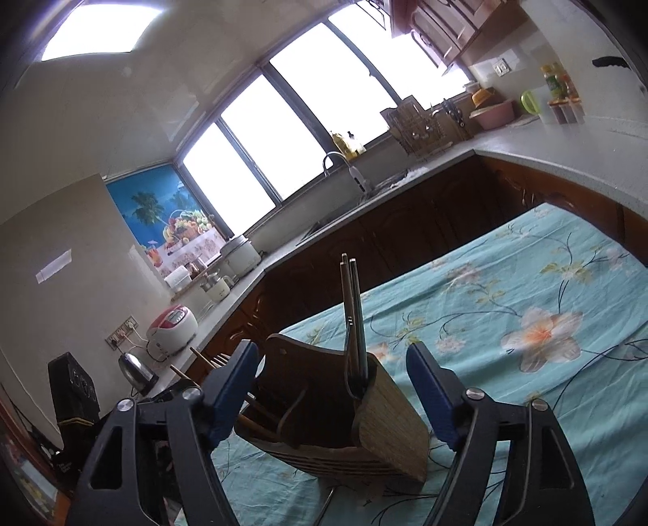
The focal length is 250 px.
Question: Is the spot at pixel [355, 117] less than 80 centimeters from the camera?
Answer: no

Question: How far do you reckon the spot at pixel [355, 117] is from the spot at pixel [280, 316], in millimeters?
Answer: 1543

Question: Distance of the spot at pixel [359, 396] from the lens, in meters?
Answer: 0.160

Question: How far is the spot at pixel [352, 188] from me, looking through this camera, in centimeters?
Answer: 173.9

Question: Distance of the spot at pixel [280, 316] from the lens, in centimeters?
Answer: 154.8

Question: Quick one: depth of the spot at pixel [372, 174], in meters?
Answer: 1.634

